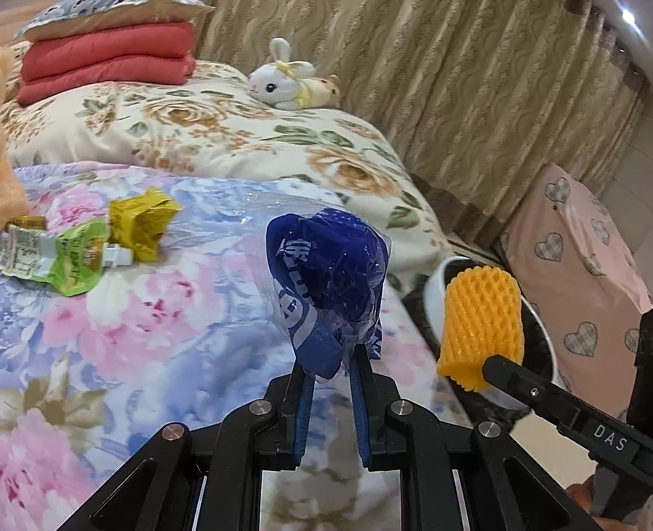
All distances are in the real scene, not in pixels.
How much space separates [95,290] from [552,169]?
2166 millimetres

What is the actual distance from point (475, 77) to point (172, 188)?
5.452 feet

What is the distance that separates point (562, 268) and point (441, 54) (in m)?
1.33

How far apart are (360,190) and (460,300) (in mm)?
321

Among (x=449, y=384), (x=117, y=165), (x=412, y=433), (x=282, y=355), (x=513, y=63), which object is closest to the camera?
(x=412, y=433)

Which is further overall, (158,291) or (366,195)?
(366,195)

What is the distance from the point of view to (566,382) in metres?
1.06

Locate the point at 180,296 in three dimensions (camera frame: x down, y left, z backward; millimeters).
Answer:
(23, 115, -206)

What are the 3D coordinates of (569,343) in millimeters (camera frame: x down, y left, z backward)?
(397, -1309, -1106)

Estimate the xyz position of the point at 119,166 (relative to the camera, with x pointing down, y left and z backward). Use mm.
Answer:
(-152, 308, -333)

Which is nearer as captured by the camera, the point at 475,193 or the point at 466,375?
the point at 466,375

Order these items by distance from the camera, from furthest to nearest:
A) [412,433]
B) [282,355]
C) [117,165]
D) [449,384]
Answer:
[117,165] > [449,384] > [282,355] > [412,433]

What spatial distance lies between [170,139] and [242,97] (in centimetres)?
31.9

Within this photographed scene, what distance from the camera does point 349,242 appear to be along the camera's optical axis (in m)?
0.09

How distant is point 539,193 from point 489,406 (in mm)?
1864

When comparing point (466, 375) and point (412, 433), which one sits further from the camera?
point (466, 375)

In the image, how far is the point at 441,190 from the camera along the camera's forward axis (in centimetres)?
164.5

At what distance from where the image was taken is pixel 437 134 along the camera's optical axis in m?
1.45

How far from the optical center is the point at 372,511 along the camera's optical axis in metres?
0.13

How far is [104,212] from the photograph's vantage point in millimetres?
241

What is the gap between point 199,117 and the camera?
0.46m

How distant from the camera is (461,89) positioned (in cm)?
127.6

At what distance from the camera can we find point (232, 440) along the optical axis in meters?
0.06
